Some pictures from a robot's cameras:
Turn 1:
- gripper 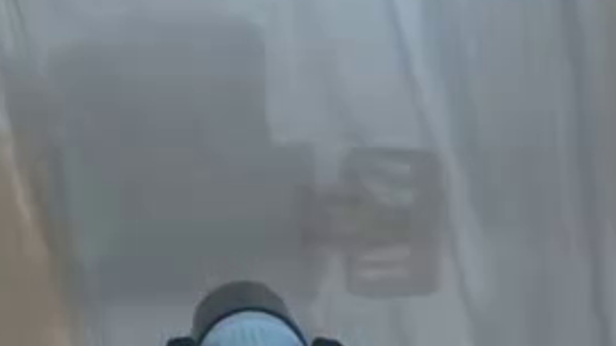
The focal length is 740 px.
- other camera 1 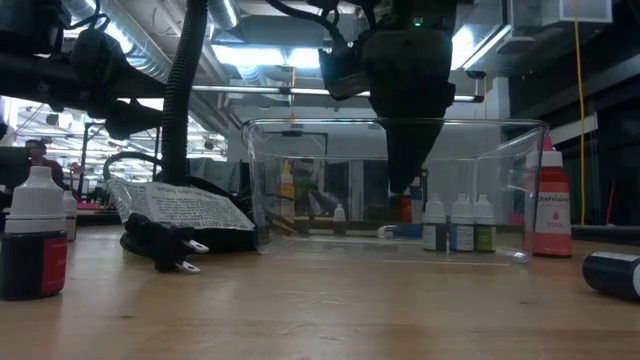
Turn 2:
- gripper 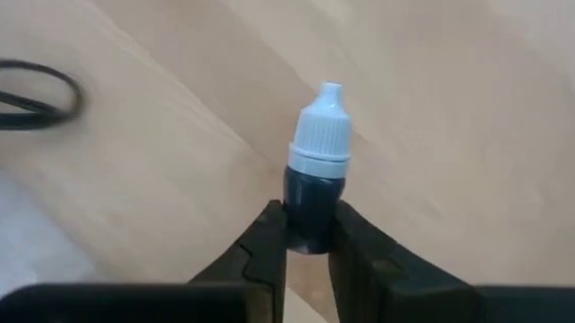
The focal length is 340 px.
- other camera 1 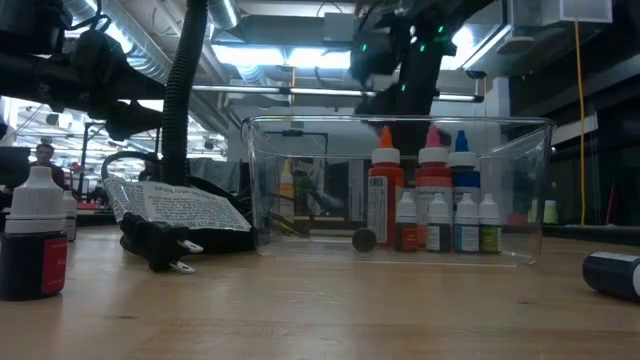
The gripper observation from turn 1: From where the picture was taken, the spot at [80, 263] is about 15 cm away.
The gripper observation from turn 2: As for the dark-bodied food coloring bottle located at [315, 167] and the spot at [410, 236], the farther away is the spot at [410, 236].
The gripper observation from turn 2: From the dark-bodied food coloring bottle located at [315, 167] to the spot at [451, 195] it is 12 cm.
